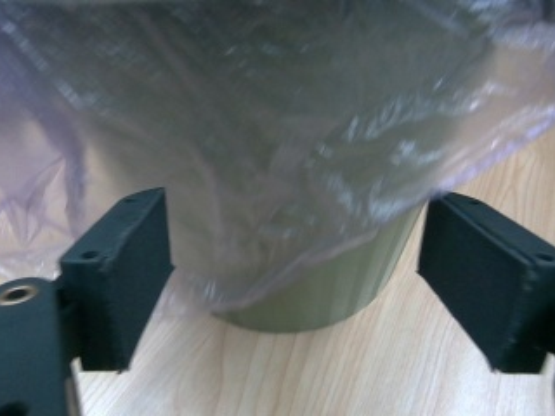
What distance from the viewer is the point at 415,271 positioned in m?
0.245

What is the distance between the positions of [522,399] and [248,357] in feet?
0.461

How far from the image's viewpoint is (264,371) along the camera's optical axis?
206 millimetres

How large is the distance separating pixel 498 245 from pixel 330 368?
0.153 m

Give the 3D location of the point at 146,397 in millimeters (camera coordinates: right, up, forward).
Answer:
(-71, -102, 200)

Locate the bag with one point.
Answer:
(245, 130)

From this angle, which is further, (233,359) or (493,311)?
(233,359)

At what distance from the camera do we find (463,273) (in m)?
0.087

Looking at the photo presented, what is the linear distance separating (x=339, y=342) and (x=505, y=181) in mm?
194

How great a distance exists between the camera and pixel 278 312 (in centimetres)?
20.1

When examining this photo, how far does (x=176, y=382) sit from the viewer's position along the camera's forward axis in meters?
0.204

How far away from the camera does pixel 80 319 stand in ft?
0.223

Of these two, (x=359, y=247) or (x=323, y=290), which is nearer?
(x=359, y=247)

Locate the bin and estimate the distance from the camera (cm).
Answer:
(314,288), 18.3 cm

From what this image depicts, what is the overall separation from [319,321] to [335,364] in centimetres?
2.4

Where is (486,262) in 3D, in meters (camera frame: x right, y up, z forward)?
(0.043, -0.011, 0.079)

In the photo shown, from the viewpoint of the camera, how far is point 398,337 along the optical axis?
215 mm

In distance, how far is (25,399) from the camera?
0.045m

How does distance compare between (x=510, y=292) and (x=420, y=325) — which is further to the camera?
(x=420, y=325)
